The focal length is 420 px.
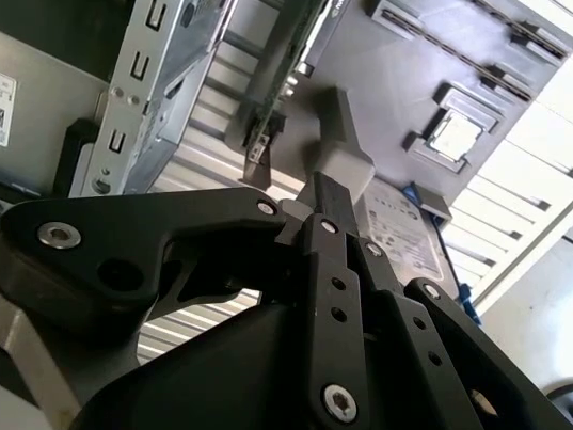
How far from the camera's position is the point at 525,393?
0.09m

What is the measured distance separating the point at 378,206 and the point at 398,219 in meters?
0.02

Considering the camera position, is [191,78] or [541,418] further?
[191,78]

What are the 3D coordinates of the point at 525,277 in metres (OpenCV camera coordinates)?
(0.880, 0.232, 1.504)

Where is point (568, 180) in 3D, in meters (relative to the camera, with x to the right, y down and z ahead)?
(0.266, -0.032, 0.382)

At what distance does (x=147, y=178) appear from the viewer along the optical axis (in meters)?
0.31

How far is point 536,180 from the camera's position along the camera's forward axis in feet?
1.26

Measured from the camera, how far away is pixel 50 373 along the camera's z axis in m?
0.06

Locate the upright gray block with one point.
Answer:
[340, 141]

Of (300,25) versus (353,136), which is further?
(300,25)

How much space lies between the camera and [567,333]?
165.2 cm

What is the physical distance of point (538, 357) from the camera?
5.611 feet

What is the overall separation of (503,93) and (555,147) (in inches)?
3.32

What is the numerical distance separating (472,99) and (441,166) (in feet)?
0.21

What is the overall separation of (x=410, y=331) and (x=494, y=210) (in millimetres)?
365

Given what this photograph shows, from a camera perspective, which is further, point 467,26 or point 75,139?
point 467,26

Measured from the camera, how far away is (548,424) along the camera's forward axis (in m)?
0.08

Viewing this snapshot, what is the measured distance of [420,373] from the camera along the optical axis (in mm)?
74
